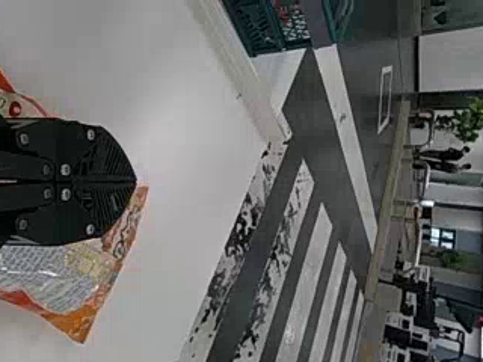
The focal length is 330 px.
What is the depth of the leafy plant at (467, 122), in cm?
713.6
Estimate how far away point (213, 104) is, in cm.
52.7
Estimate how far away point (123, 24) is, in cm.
37.6
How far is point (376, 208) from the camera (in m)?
6.095
